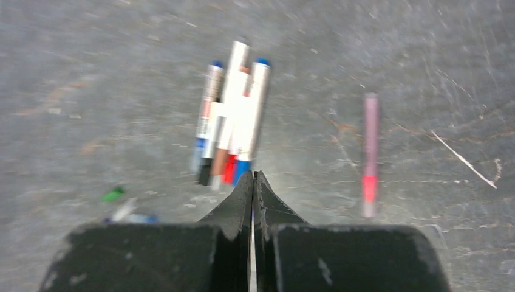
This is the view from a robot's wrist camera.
- State whether the red pen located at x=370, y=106 appears left or right of the gripper.
- My answer: right.
- What's the approach distance from the fingertips to the red pen (inches)? No need to be exact.
- About 4 inches, forward only.
